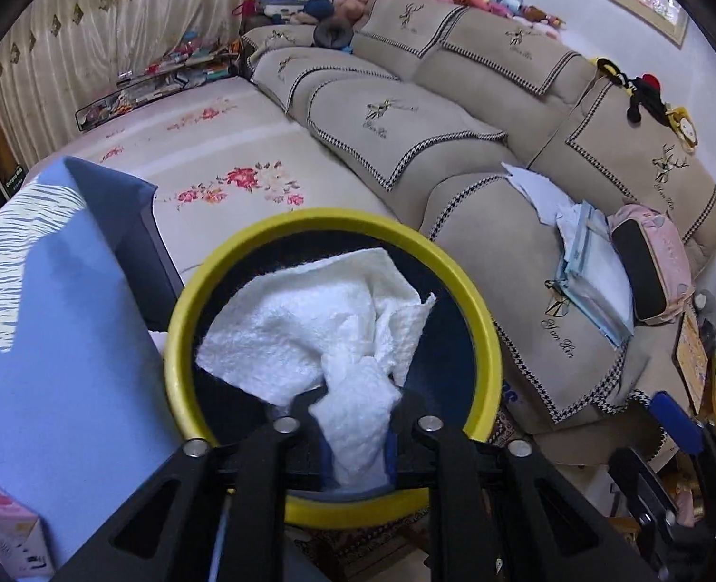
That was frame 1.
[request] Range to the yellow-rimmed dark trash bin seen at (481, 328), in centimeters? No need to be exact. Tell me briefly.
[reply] Around 22 cm.
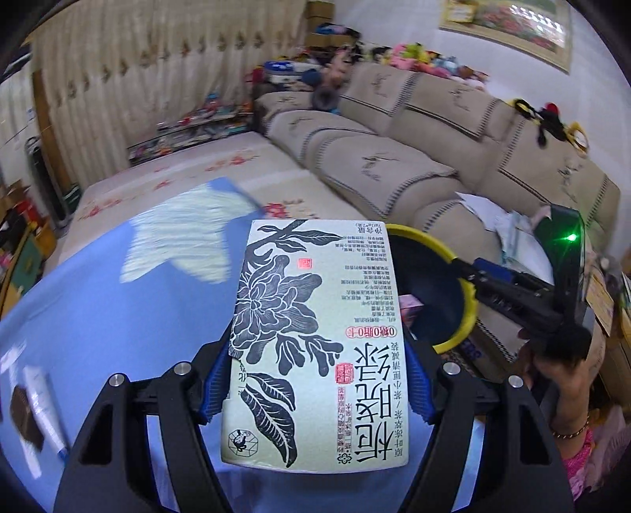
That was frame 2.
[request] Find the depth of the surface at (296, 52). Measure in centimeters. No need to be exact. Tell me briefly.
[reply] Approximately 187 cm.
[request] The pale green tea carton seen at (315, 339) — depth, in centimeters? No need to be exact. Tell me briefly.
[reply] About 9 cm.
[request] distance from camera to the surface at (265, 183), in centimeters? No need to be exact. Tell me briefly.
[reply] Maybe 139 cm.
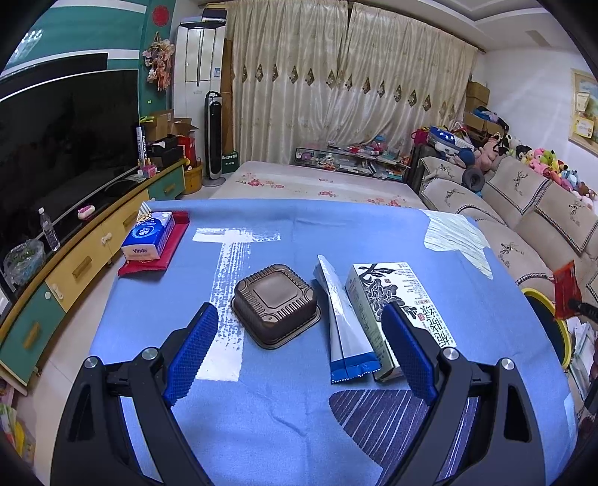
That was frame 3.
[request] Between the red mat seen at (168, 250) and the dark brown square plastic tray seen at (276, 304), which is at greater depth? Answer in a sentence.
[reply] My answer is the red mat.
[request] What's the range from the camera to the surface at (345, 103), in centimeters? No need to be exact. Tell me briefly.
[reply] Looks like 224 cm.
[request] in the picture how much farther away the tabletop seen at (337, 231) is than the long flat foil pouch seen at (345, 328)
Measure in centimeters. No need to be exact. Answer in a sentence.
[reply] The gap is 14 cm.
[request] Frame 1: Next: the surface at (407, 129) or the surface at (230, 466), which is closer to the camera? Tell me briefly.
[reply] Closer: the surface at (230, 466)
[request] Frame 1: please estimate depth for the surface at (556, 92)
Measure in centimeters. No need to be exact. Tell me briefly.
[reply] 74 cm, roughly.
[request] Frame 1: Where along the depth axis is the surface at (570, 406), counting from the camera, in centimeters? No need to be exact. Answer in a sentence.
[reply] It's roughly 52 cm from the lens.
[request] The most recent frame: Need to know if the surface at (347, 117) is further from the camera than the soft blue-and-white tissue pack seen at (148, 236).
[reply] Yes
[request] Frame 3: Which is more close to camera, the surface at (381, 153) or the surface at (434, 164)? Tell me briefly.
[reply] The surface at (434, 164), by the look of it.
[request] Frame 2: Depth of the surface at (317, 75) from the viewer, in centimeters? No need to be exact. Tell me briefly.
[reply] 169 cm or so.
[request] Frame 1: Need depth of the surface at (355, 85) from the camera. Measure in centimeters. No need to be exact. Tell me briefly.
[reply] Looks like 93 cm.
